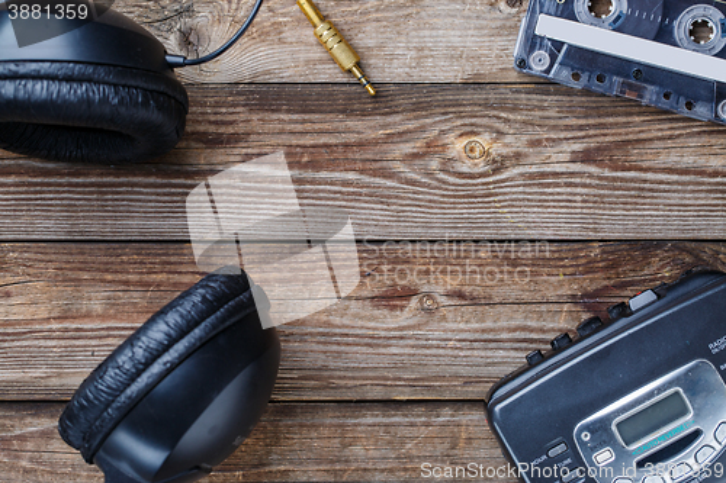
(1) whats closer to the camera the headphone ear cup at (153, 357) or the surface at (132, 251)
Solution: headphone ear cup at (153, 357)
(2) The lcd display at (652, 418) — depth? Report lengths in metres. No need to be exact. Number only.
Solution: 0.25
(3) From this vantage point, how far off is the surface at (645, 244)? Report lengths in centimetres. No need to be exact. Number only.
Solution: 29
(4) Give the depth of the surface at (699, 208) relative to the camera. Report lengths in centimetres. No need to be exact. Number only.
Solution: 29
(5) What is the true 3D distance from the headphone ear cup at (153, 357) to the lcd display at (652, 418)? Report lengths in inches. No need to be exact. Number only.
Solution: 8
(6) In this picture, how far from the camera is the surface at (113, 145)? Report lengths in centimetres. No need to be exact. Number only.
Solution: 27
